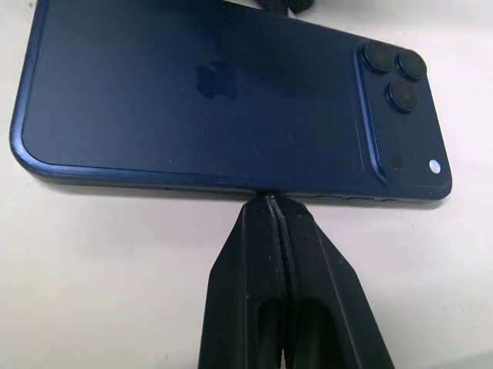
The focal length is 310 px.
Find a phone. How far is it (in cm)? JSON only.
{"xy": [211, 95], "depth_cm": 9.7}
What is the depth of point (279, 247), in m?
0.067
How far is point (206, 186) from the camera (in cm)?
9.0
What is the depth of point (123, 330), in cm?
8.3
